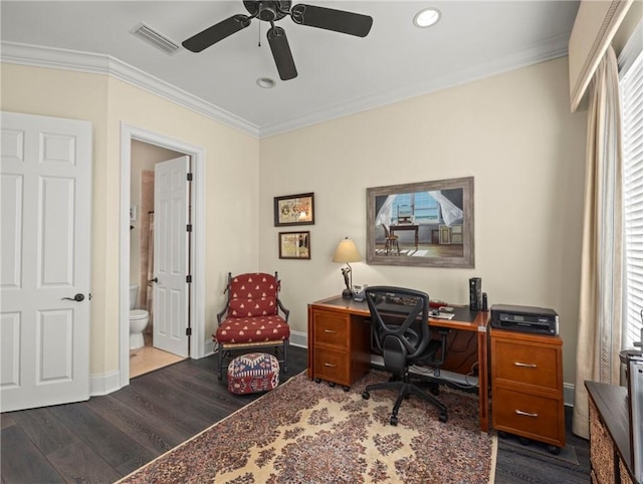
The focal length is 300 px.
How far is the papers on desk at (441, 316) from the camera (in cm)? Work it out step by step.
Edge pixels: (429, 313), (454, 316)
Physical size ≈ 20.0 cm
Size in the image = √((454 − 429)² + (316 − 313)²) = 25 px
Depth = focal length × physical size / size in the image = 300 × 20.0 / 25 = 240.0 cm
